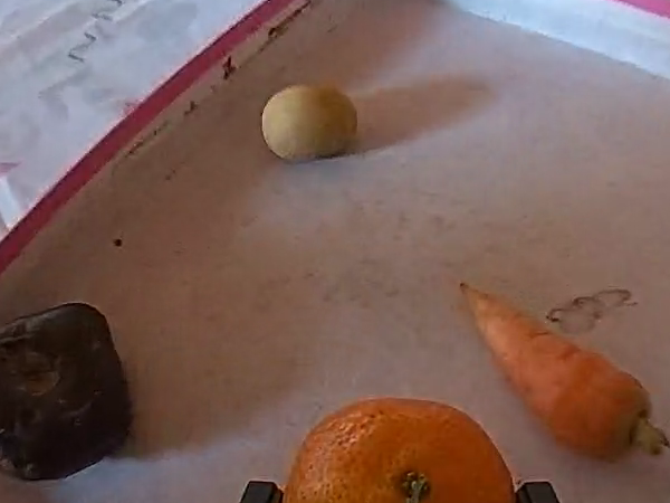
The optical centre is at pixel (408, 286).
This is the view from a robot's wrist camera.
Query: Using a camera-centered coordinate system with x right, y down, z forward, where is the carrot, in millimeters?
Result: (37, 14, 148)
